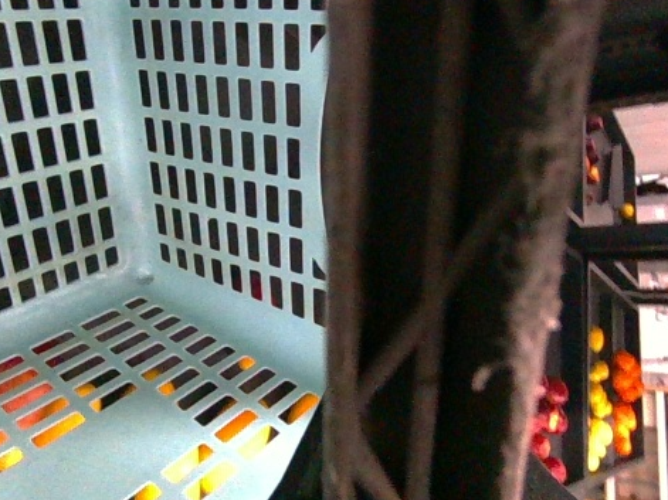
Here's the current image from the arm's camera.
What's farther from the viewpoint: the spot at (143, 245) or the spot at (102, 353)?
The spot at (143, 245).
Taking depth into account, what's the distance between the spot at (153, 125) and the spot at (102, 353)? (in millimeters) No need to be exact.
128 mm.
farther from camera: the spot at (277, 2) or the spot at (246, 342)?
The spot at (246, 342).
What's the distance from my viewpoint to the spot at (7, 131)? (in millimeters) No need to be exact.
277 mm.
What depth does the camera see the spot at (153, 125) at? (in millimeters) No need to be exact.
316 mm.
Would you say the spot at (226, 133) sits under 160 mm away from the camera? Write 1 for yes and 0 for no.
0
